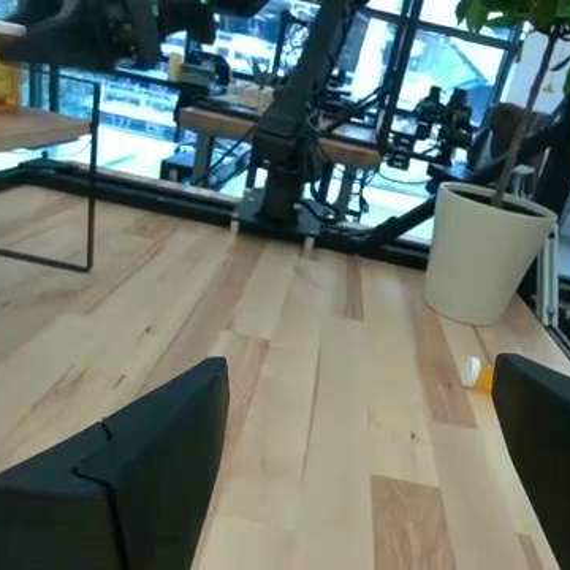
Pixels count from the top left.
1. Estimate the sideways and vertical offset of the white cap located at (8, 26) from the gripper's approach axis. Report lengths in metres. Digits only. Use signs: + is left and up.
(0.242, 0.112)
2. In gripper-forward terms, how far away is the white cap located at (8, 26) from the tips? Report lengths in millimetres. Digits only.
330
